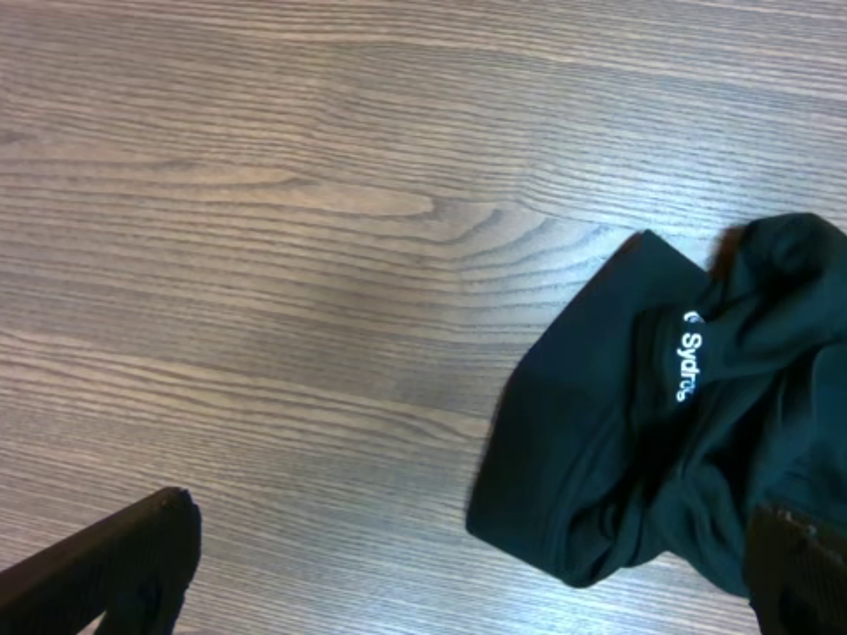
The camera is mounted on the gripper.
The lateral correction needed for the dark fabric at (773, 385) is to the right.
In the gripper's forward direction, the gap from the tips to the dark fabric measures 17.4 cm.
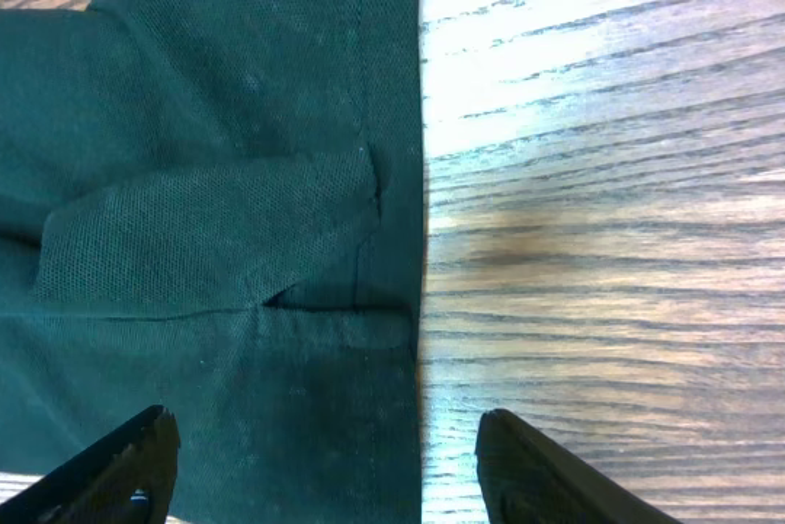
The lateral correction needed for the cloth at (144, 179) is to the left.
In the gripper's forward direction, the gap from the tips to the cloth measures 7.7 cm.
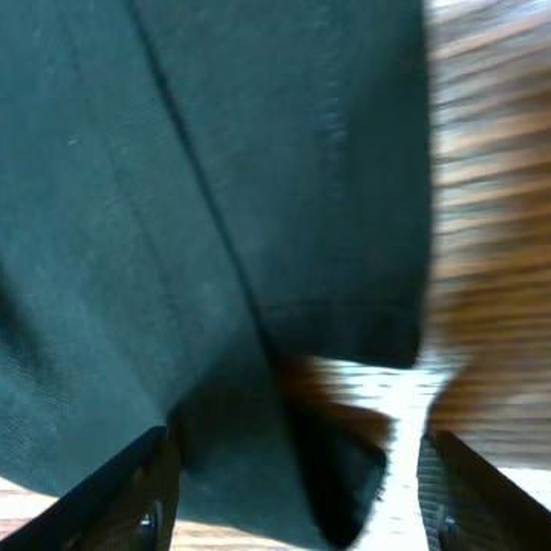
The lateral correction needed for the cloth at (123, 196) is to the left.
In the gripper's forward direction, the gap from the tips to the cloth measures 2.3 cm.
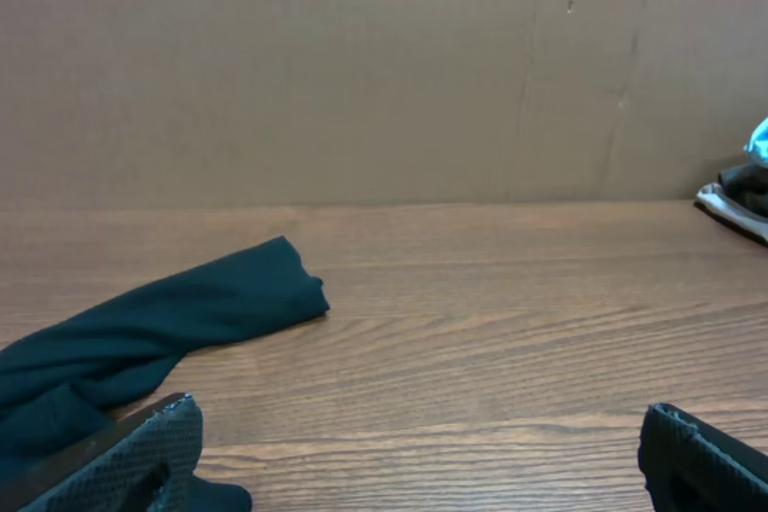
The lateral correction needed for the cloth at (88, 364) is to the left.
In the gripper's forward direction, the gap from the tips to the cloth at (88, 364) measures 17.9 cm.
